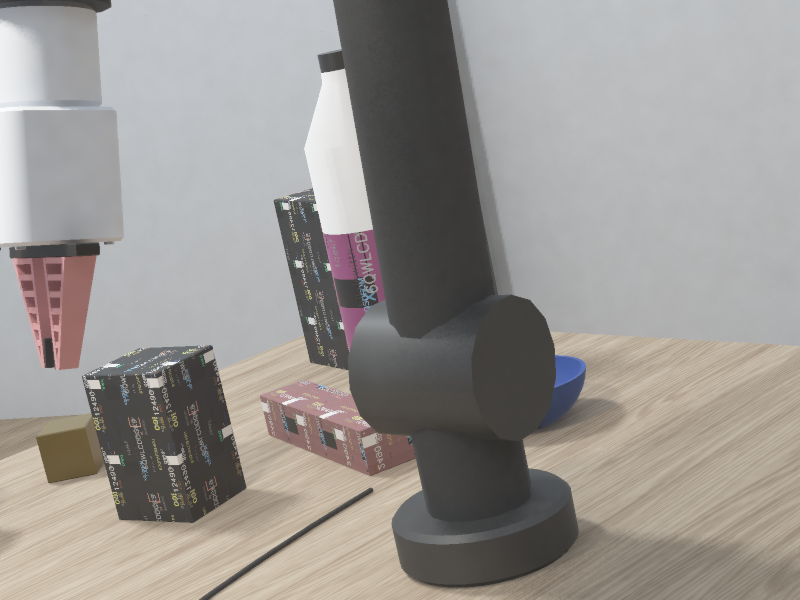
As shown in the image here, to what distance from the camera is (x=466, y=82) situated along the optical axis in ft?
13.94

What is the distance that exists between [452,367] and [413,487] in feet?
0.82

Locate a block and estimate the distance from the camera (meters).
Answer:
[70,448], 1.344 meters

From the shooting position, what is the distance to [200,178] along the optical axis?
471.4 cm

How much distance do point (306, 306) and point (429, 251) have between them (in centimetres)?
63.0

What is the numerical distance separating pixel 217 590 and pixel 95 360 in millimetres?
4168

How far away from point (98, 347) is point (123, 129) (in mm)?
759

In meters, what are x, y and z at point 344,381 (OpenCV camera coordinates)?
(-0.053, 0.078, 1.479)

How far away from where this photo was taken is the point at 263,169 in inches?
181.44

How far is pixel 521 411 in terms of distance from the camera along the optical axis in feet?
3.12

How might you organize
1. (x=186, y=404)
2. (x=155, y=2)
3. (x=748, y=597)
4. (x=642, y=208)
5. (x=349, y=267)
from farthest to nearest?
1. (x=155, y=2)
2. (x=642, y=208)
3. (x=349, y=267)
4. (x=186, y=404)
5. (x=748, y=597)

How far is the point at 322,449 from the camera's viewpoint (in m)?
1.26

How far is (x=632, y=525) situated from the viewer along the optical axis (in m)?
0.99

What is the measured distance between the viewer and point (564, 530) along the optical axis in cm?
96.6

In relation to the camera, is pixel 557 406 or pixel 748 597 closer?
pixel 748 597

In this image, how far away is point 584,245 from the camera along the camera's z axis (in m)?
4.24

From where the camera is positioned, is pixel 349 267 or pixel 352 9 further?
pixel 349 267

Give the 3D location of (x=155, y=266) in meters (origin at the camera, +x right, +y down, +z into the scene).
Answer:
(-0.775, -0.106, 4.883)
